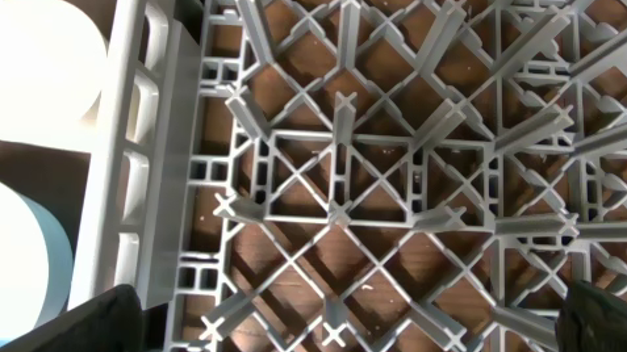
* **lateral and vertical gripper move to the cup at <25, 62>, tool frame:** Left: 157 mm; up: 31 mm.
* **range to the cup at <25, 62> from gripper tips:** 210 mm.
